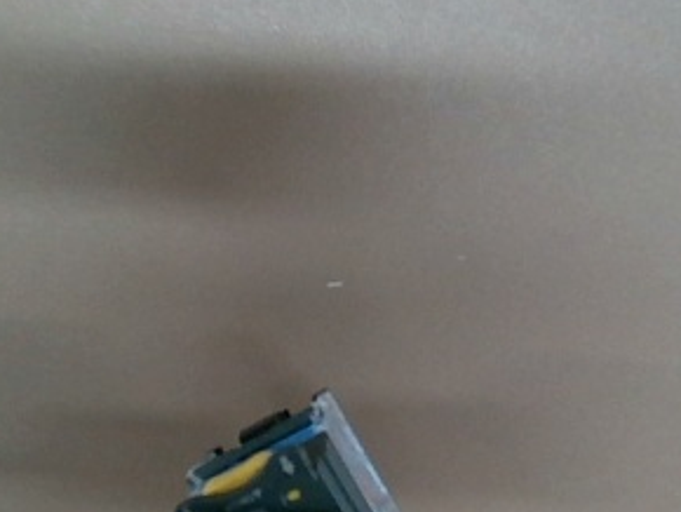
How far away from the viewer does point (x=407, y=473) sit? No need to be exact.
Depth: 0.25 m.

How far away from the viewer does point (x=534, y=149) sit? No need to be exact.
Depth: 0.23 m.

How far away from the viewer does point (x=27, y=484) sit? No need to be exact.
Depth: 0.24 m.

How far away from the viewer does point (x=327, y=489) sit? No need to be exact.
Depth: 0.15 m.

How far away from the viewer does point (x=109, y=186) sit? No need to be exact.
Depth: 0.22 m.

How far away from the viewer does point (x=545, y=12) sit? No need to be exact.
Depth: 0.22 m.

